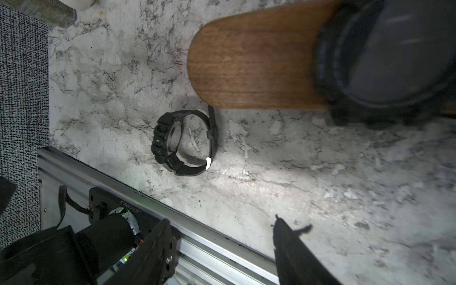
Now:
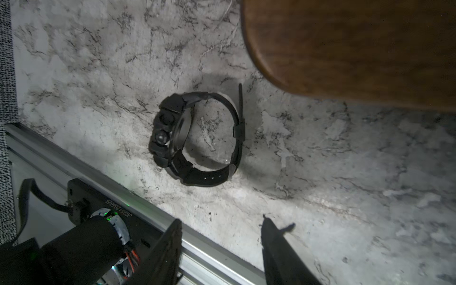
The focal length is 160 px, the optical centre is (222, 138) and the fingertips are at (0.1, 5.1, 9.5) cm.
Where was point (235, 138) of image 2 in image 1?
[209, 139]
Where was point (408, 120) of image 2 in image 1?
[316, 117]
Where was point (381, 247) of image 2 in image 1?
[316, 208]
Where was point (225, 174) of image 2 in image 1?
[205, 165]
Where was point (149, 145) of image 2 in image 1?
[152, 151]
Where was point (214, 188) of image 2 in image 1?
[201, 180]
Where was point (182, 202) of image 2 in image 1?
[179, 195]
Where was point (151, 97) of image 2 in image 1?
[153, 116]
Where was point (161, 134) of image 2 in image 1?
[158, 139]
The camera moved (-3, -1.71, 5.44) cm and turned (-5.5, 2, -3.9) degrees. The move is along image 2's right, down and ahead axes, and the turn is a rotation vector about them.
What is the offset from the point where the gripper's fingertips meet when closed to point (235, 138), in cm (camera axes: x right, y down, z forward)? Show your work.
In image 1: (209, 139)
Lens distortion: small
Without the rotation = (209, 139) rotated by (5.5, -2, 3.9) degrees = (204, 123)
Shift in x = 204 - 235 = -31 px
Pixels from centre = 204 - 222 = -18 px
Depth = (focal length × move right - pixels from centre × move ahead) / shift = (160 × (-3) - (-18) × 5.44) / (-31) = (-480 - (-97.92)) / (-31) = -382.08 / (-31) = 12.3 cm
Right of the camera = (x - centre x) × depth / focal length = (235 - 222) × 12.3 / 160 = 1.0 cm
Down from the camera = (y - centre y) × depth / focal length = (138 - 138) × 12.3 / 160 = 0.0 cm
Offset = (right, down, depth) - fingertips = (1.0, 0.0, 12.3) - (0.1, 5.1, 9.5) = (0.9, -5.1, 2.8) cm
Between the fingers? no
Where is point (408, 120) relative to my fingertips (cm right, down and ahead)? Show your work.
In image 1: (316, 117)
Lens distortion: small
Without the rotation = (316, 117) rotated by (5.5, -2, 3.9) degrees = (312, 108)
Shift in x = 312 - 408 = -96 px
Pixels from centre = 312 - 222 = 90 px
Depth = (focal length × move right - pixels from centre × move ahead) / shift = (160 × (-3) - 90 × 5.44) / (-96) = (-480 - 489.6) / (-96) = -969.6 / (-96) = 10.1 cm
Right of the camera ≈ 11.9 cm
Down from the camera ≈ -1.0 cm
Offset = (right, down, depth) - fingertips = (11.9, -1.0, 10.1) - (0.1, 5.1, 9.5) = (11.8, -6.1, 0.6) cm
Between the fingers? no
